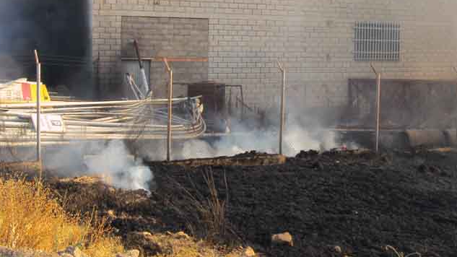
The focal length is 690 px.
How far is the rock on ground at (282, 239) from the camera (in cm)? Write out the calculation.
Edge pixels: (270, 237), (293, 239)
Actual size ≈ 24.9 cm
Size in the image = √((293 - 270)² + (239 - 237)²) = 23 px
Depth = focal length × actual size / size in the image = 690 × 24.9 / 23 = 747.0 cm
